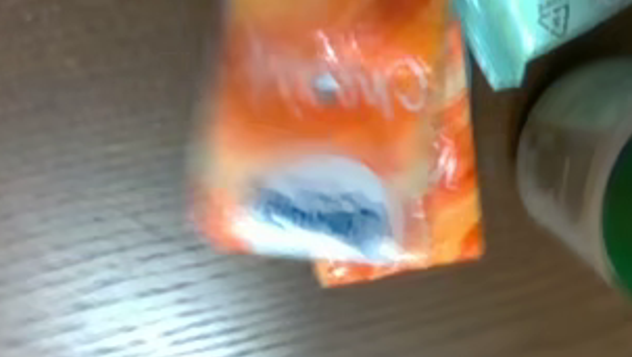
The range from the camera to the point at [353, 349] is 24.2 centimetres.
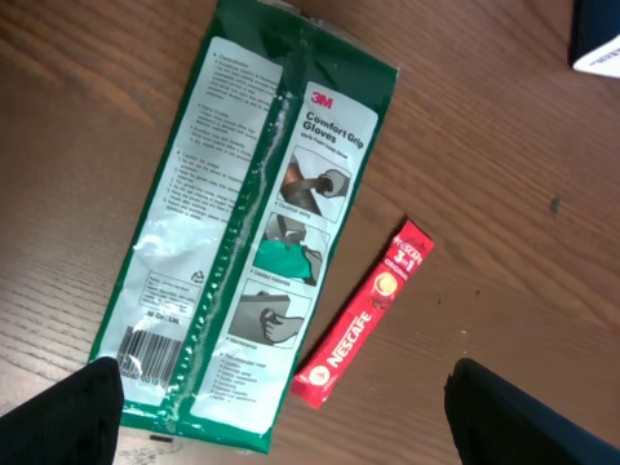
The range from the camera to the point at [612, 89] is 40.4 centimetres.
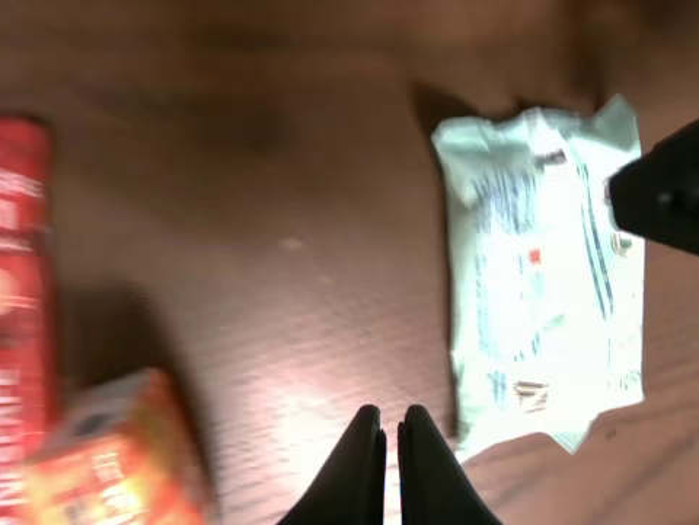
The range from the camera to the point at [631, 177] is 11.5 centimetres.
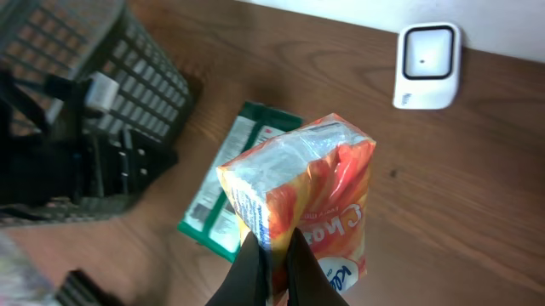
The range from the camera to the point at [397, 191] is 46.0 centimetres.
